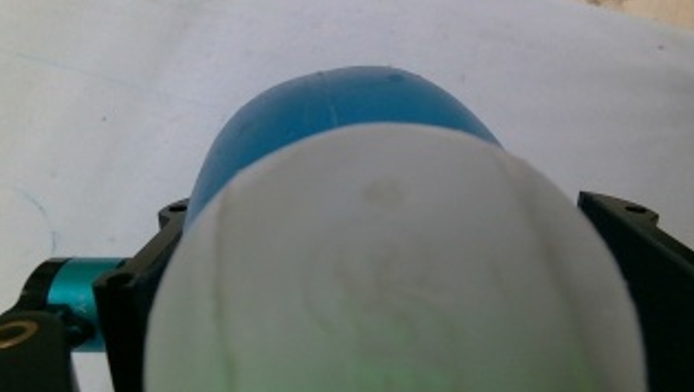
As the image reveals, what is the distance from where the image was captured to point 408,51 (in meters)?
0.271

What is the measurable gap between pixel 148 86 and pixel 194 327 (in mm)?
235

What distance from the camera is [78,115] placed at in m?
0.262

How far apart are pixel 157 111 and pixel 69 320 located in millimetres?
203

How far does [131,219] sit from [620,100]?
263 millimetres

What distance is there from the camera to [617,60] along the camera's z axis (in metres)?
0.264

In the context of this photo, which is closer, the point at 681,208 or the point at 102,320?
the point at 102,320

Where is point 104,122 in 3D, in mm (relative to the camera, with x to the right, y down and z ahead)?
(-130, -39, 260)

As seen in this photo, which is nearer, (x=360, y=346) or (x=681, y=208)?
(x=360, y=346)

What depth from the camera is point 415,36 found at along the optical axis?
0.274m

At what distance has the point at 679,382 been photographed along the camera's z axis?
0.253 feet

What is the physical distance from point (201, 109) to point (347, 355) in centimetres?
22.6

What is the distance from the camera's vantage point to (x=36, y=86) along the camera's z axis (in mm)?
269

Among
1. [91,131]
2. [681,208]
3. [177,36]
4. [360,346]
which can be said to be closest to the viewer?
[360,346]

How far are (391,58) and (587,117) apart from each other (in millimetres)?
110

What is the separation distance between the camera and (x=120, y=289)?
2.93 inches

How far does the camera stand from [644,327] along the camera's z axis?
8.6cm

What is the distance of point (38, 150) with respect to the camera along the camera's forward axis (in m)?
0.255

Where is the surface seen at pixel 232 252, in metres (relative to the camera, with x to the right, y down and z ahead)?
(-0.016, 0.008, 0.068)

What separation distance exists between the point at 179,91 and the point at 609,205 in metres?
0.227

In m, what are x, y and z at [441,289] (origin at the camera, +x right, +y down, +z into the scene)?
(0.013, 0.013, 0.064)

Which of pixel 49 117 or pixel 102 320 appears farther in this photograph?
pixel 49 117

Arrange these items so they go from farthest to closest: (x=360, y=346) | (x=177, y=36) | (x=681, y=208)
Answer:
1. (x=177, y=36)
2. (x=681, y=208)
3. (x=360, y=346)
